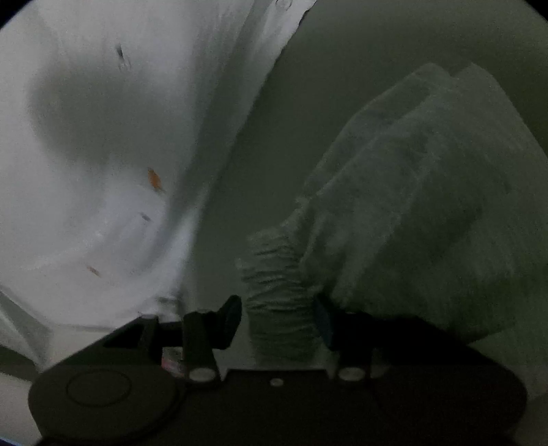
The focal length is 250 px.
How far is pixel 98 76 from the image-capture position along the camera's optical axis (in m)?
0.28

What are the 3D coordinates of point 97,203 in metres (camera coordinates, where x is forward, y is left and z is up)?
(0.498, 0.441, 0.081)

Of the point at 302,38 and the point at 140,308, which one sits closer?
the point at 302,38

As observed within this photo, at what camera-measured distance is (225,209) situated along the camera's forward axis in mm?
461

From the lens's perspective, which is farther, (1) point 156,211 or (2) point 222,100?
(1) point 156,211

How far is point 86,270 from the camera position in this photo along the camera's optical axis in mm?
681

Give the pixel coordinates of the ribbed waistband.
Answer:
(277, 294)

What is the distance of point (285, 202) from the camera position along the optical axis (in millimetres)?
265

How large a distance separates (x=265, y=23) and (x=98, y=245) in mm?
702

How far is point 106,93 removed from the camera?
0.32 meters

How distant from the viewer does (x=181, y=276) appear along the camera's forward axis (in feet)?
2.69

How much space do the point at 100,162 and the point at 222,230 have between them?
310mm

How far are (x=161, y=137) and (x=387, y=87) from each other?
1.385ft

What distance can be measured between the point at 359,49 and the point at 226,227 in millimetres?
347

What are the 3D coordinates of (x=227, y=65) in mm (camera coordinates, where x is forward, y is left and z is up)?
(362, 89, 298)

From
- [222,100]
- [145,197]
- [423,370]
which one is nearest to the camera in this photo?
[423,370]

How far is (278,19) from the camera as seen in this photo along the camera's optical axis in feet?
1.04

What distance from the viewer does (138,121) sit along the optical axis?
385 mm
